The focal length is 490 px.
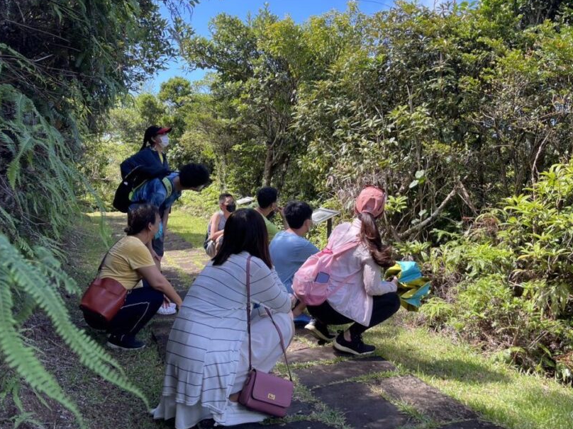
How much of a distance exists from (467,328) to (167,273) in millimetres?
4143

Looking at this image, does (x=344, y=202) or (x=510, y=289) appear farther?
(x=344, y=202)

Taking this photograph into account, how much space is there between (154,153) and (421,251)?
352 centimetres

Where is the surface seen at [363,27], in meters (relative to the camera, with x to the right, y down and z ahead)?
(1.21, -2.94, 7.67)

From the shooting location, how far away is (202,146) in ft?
50.8

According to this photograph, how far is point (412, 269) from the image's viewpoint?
4.82 metres

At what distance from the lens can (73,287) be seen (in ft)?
4.41

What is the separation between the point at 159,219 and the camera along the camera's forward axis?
4021mm

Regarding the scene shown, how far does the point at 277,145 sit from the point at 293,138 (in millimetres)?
1003

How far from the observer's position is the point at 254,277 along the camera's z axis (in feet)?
9.76

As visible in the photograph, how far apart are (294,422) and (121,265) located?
5.57 ft

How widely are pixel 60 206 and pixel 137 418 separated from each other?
1.39 meters

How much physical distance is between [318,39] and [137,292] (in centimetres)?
809

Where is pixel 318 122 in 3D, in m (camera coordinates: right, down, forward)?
(0.53, -1.57, 8.31)

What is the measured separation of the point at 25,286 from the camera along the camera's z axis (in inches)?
44.2

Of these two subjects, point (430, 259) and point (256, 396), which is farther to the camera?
point (430, 259)

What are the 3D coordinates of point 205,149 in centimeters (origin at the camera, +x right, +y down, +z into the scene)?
(-253, -205, 1533)

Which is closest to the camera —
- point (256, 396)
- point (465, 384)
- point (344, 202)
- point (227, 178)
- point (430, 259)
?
point (256, 396)

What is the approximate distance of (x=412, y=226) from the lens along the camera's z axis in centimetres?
680

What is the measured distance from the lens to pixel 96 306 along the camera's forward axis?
11.8 feet

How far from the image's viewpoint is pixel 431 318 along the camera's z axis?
208 inches

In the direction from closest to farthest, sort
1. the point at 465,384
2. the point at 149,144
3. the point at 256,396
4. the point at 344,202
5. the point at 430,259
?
the point at 256,396, the point at 465,384, the point at 149,144, the point at 430,259, the point at 344,202

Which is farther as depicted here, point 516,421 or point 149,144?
point 149,144
